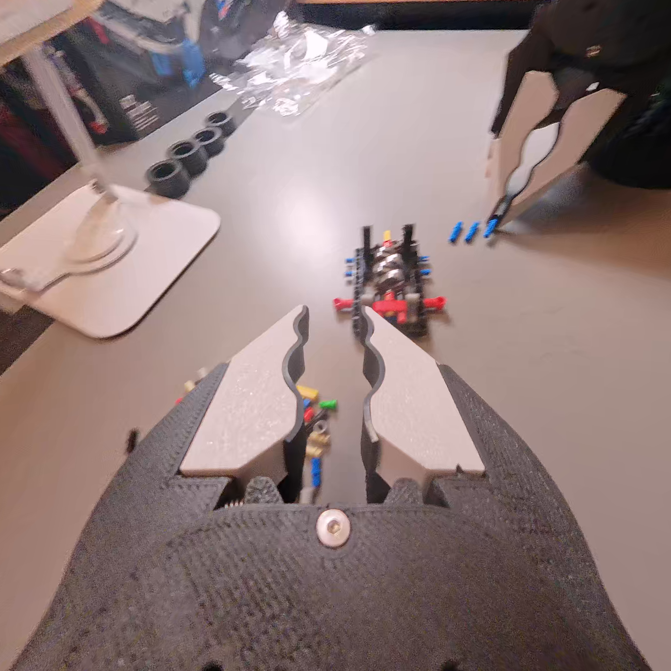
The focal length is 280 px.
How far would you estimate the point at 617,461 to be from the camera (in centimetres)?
16.4

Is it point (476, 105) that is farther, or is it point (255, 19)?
point (255, 19)

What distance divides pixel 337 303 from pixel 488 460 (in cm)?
17.5

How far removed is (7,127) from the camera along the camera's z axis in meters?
1.236

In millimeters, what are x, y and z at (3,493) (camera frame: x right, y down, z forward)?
(-224, 107, 190)

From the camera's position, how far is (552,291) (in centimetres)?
22.1

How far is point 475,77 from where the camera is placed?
0.395m

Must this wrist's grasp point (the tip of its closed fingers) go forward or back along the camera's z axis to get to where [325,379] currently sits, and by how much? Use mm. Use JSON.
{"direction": "forward", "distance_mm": 54}

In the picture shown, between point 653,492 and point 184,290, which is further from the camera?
point 184,290

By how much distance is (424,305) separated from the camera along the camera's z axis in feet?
0.712

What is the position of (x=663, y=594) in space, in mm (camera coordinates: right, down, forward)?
(159, 125, 136)

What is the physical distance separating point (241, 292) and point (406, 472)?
0.740ft

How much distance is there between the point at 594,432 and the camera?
0.172 metres

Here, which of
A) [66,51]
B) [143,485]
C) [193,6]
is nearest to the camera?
[143,485]

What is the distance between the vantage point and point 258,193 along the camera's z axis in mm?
321

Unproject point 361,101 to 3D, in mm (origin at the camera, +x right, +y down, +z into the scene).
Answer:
(37, -330, 396)

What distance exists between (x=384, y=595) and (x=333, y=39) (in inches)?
25.69

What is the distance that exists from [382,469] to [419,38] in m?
0.683

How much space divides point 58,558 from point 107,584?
0.201 m

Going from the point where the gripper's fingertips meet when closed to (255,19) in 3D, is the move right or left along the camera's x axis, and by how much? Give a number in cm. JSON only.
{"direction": "left", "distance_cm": 13.0}

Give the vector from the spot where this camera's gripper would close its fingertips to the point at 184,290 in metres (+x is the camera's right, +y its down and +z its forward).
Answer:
(-0.140, -0.028, 0.109)

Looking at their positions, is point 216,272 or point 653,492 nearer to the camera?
point 653,492

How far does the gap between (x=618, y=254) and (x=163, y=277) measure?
0.398 m

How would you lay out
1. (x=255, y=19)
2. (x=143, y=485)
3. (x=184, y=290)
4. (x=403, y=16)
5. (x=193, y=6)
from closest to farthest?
1. (x=143, y=485)
2. (x=184, y=290)
3. (x=193, y=6)
4. (x=255, y=19)
5. (x=403, y=16)

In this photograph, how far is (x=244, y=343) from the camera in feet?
0.749

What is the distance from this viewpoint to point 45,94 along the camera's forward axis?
0.789 ft

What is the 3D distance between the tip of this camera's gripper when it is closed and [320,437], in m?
0.086
